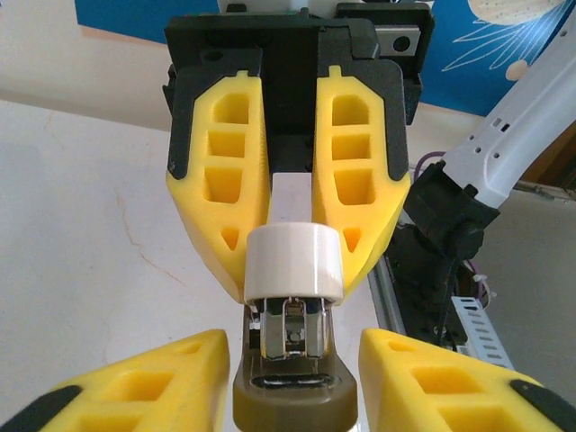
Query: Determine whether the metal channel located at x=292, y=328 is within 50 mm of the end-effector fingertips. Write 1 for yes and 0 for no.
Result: 1
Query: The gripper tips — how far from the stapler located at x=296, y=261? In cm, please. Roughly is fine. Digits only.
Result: 3
